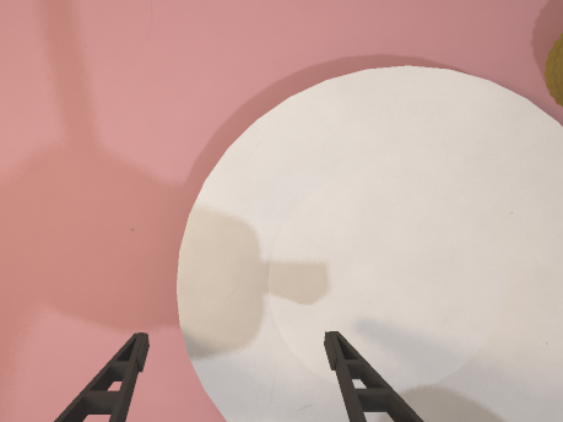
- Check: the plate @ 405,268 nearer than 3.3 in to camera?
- no
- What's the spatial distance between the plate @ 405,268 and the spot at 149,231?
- 5.0 in
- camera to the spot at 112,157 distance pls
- 6.9 in
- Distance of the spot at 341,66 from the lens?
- 7.1 in
